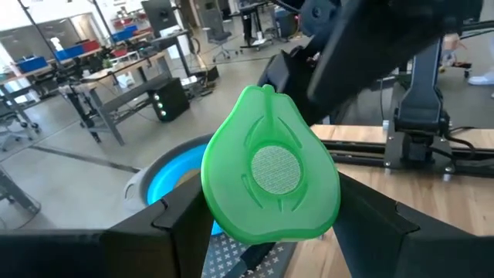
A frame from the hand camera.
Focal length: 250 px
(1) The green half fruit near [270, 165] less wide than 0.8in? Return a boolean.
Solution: false
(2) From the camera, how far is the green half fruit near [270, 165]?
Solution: 3in
